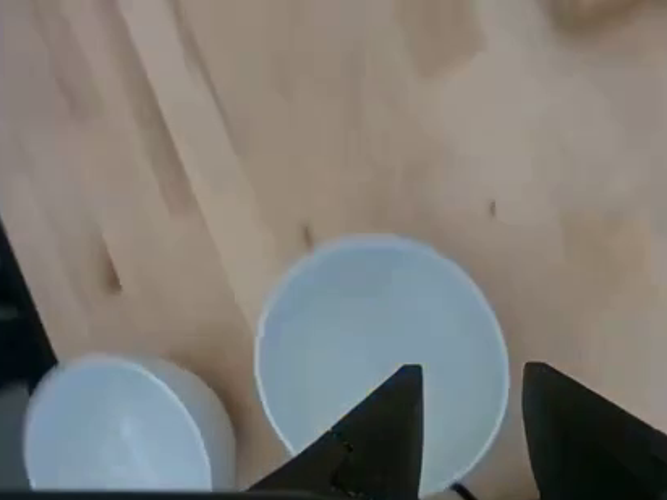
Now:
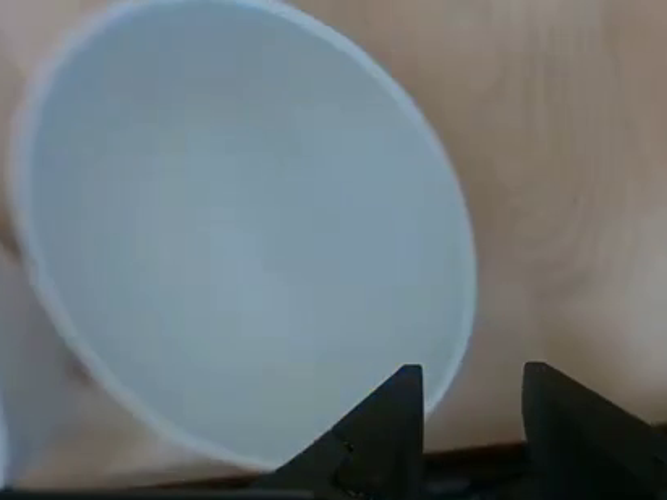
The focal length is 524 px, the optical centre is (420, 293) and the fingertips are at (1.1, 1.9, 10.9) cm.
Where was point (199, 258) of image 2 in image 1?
[342, 380]
